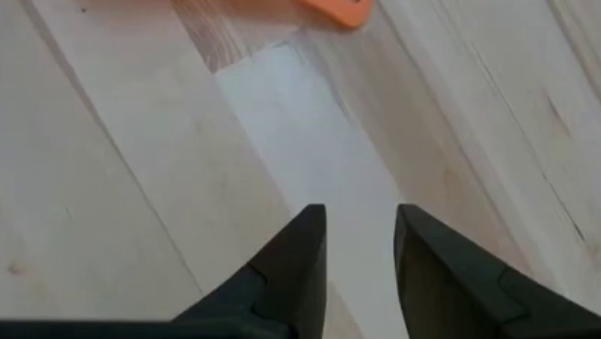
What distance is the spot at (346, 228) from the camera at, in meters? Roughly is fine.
0.20 meters
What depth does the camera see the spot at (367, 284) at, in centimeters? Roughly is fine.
20 centimeters
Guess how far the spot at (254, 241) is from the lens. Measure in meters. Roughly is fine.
0.19 meters
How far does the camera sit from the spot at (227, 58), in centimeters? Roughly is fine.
19 centimeters
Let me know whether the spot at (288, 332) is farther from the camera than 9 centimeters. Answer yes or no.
no
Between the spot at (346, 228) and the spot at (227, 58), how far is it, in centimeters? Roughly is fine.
8 centimeters
